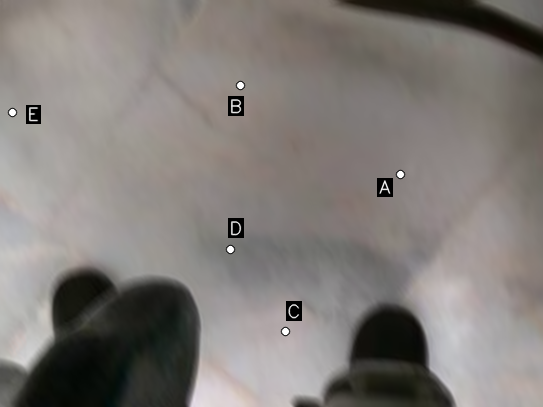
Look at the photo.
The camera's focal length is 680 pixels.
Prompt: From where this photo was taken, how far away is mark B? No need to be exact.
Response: around 64 cm

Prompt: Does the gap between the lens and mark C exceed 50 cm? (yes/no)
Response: yes

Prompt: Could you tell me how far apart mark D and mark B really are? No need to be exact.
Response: around 15 cm

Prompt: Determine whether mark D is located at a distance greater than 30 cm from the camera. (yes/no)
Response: yes

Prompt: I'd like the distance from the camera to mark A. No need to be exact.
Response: around 61 cm

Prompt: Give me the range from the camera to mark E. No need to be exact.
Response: around 67 cm

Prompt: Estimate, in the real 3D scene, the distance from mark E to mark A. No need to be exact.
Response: around 38 cm

